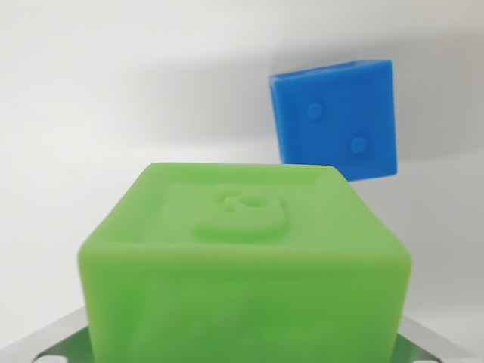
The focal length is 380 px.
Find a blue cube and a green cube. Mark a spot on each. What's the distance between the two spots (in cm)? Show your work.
Blue cube: at (333, 111), depth ≈ 18.3 cm
Green cube: at (219, 262), depth ≈ 7.2 cm
Gap across the image ≈ 6.8 cm
Depth gap = 18.3 − 7.2 = 11.1 cm
Straight-line distance = √(gap across the image² + depth gap²) = √(6.8² + 11.1²) = 13.0 cm
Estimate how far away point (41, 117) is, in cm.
23.5
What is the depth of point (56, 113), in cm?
23.4
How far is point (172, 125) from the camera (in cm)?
23.5
